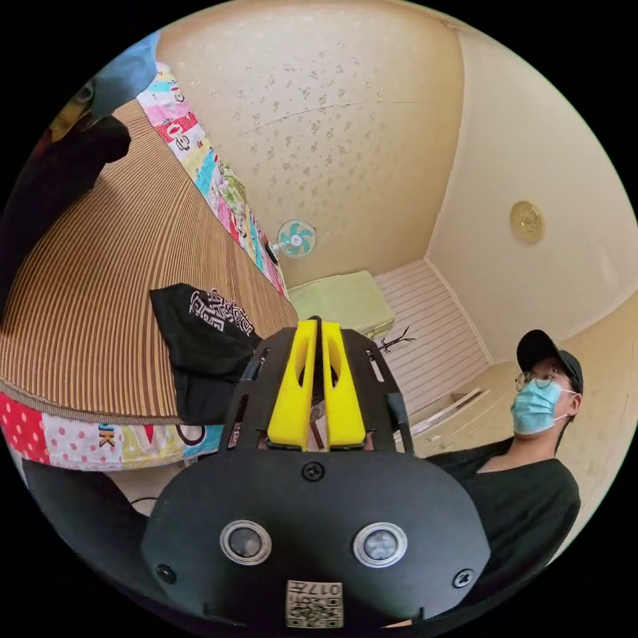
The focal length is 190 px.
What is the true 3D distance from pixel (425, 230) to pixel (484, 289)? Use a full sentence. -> Pixel (484, 289) lies at a distance from pixel (425, 230) of about 1.40 m.
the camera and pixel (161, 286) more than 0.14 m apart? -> Yes
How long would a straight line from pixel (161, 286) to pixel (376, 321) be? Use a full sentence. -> Between pixel (161, 286) and pixel (376, 321), the distance is 2.56 m.
